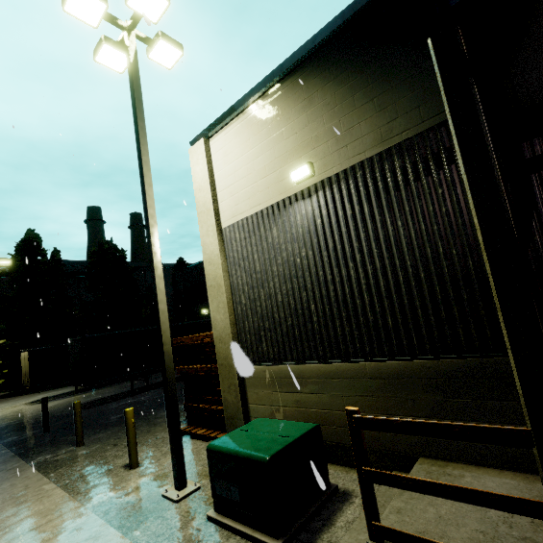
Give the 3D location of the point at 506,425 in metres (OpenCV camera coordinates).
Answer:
(3.18, 2.07, 4.03)

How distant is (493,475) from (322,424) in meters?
2.79

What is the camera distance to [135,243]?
60.9m

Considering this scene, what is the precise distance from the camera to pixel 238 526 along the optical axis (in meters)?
4.31

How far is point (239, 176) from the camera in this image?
756 centimetres

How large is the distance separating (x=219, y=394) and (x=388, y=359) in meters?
5.39

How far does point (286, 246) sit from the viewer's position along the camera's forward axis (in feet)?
21.6

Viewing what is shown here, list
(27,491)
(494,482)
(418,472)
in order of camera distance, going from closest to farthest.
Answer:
(494,482) → (418,472) → (27,491)

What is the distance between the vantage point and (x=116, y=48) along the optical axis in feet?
24.7

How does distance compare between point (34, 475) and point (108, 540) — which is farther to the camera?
point (34, 475)

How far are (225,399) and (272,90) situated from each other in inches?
287

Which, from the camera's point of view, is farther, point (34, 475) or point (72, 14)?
point (34, 475)

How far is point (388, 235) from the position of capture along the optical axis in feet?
16.8

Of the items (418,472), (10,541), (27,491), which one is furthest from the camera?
(27,491)

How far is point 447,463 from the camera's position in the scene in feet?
14.5

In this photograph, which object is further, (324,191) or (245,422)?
(245,422)

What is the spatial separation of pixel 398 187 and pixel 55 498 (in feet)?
28.1

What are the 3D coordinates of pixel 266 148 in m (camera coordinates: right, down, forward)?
(-0.10, -2.77, 6.98)

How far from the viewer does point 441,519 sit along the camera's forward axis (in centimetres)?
336

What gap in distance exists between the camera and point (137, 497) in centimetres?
584

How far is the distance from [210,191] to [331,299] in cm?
432

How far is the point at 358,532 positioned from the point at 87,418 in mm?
13473

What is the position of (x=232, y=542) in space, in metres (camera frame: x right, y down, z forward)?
(-0.53, 3.70, 4.16)
